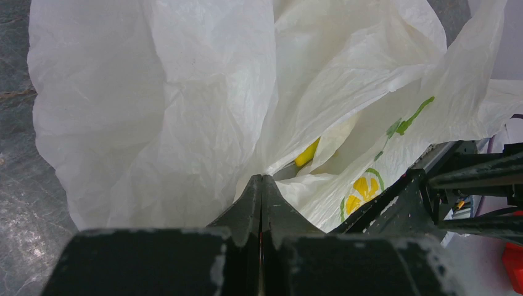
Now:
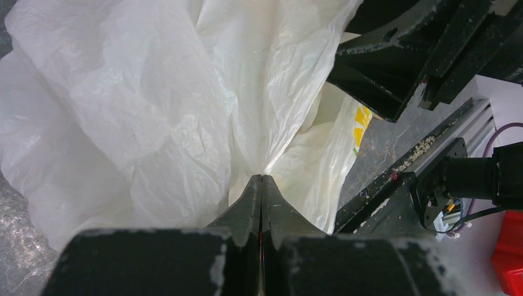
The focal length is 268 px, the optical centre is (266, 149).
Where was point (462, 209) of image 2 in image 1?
[472, 207]
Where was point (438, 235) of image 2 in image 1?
[448, 234]
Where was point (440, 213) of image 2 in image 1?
[450, 210]
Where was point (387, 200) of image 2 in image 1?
[396, 198]
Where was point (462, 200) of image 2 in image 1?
[472, 197]
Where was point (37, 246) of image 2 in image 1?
[38, 249]
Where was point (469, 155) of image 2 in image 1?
[479, 151]
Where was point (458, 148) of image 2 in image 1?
[467, 144]
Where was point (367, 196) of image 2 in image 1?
hidden
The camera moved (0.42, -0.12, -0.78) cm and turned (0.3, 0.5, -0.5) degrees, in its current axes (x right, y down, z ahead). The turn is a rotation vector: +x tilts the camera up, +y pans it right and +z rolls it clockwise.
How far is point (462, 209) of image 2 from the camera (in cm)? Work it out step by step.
Same point in image 1: (472, 207)
Lens distortion: small
Corrected for the turn = (472, 207) rotated by (-0.3, -0.5, 0.5) degrees = (468, 210)
Parallax in x = 468 − 462 = 6 px, too small to triangulate
Estimated depth ≈ 45.5 cm
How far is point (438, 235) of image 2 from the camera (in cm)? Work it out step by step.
Same point in image 1: (448, 234)
Lens distortion: small
Corrected for the turn = (448, 234) rotated by (-0.3, -0.5, 0.5) degrees = (444, 237)
Parallax in x = 444 − 438 = 6 px, too small to triangulate
Estimated depth ≈ 41.6 cm
